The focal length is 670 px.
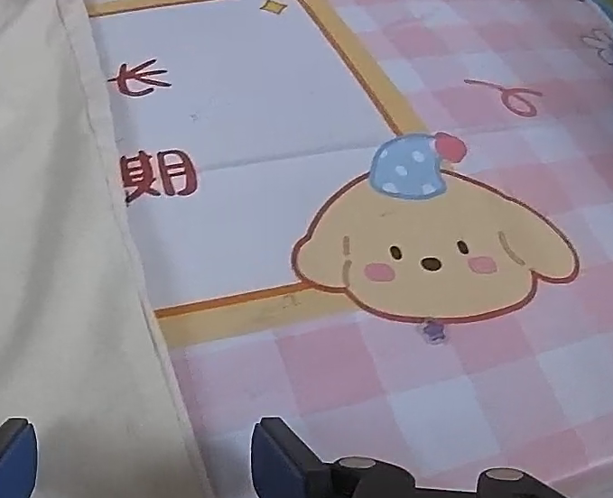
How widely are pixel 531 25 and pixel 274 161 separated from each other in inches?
7.54

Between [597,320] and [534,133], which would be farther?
[534,133]

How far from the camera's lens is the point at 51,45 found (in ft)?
0.895

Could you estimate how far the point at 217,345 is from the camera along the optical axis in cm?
19.0

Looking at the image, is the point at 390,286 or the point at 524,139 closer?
the point at 390,286

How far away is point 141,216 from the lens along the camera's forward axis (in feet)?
0.724

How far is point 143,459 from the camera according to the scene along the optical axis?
0.509ft

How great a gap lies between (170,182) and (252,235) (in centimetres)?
3.8

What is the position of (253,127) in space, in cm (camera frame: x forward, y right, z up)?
(25.7, -2.0, 4.7)

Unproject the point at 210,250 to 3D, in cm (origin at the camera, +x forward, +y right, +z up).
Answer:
(21.4, -3.0, 0.0)

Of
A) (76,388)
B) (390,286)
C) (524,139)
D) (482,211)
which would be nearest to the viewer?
(76,388)

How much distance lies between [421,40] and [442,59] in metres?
0.017

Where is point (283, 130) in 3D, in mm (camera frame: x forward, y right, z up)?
(258, -8, 46)

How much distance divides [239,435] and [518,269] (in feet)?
0.368

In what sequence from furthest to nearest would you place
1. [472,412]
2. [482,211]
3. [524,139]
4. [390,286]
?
[524,139] → [482,211] → [390,286] → [472,412]

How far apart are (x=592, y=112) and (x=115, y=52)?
0.732 ft

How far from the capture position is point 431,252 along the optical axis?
0.224m

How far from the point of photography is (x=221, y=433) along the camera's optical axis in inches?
6.77

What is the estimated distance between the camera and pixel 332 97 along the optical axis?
0.905 ft

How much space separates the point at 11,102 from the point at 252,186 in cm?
10.7

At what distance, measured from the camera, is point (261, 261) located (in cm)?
21.3

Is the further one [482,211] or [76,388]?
[482,211]

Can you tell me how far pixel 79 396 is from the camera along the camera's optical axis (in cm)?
16.3
